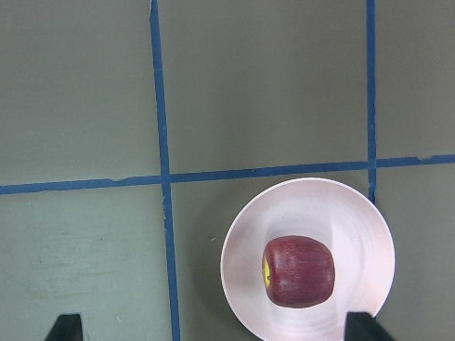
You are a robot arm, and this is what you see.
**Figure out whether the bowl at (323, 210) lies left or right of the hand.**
Right

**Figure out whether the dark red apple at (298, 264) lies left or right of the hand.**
Right

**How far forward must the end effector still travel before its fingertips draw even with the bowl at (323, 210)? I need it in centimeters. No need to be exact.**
Approximately 34 cm

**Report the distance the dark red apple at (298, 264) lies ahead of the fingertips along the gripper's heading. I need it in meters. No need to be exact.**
Approximately 0.27 m

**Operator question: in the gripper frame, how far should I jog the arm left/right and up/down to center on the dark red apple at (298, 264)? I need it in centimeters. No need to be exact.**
Right: 10 cm, then down: 6 cm

